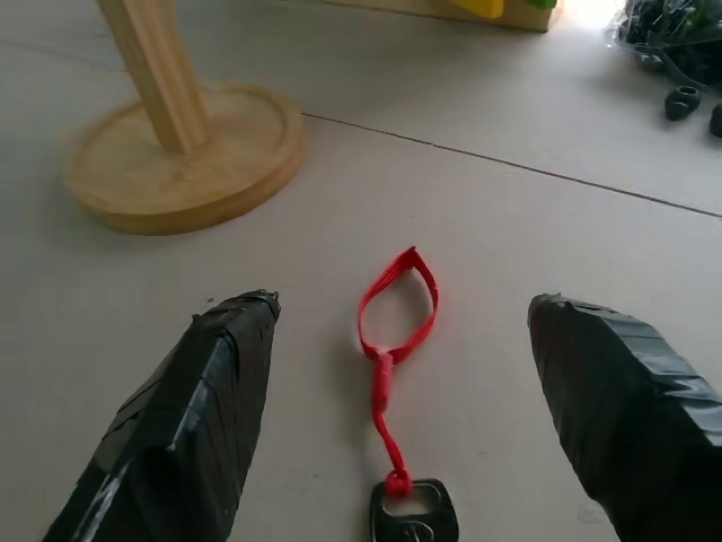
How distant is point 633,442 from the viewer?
2.54 inches

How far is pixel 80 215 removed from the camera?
0.231 meters

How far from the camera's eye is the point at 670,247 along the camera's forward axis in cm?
19.2

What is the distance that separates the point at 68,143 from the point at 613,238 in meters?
0.306

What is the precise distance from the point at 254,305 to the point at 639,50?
0.352 m

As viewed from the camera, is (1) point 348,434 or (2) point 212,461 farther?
(1) point 348,434

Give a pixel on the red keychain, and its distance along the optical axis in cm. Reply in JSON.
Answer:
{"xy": [384, 372], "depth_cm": 15.0}

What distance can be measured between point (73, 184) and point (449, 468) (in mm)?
222

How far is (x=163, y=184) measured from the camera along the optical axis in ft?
0.740

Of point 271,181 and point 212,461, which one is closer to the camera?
point 212,461

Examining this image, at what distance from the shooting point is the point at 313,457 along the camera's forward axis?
0.458 feet

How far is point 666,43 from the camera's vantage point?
27.5cm

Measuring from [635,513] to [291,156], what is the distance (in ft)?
0.702

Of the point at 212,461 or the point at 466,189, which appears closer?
the point at 212,461

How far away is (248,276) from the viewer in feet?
0.647

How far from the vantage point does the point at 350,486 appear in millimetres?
134

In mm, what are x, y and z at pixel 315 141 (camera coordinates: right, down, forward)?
(-24, -76, 264)

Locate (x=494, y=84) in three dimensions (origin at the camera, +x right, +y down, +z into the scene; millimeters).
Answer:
(94, -126, 299)
